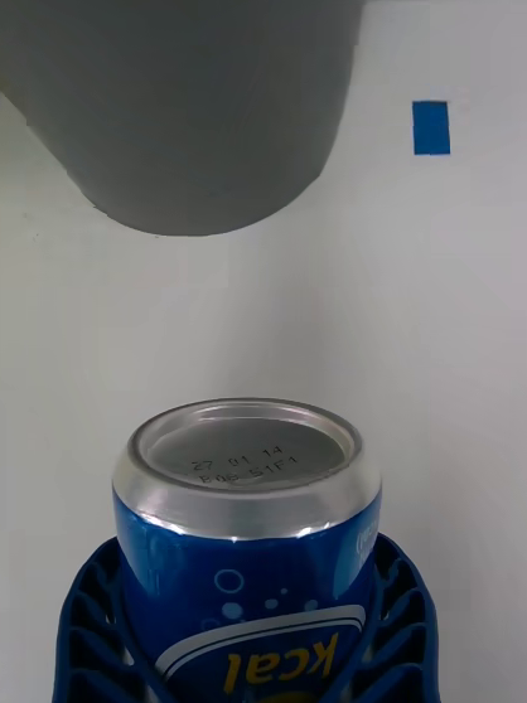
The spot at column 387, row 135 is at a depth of 27 centimetres.
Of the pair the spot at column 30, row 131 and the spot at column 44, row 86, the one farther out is the spot at column 30, row 131.
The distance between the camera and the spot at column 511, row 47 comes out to 28 centimetres.
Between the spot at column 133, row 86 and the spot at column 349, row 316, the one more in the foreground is the spot at column 133, row 86.
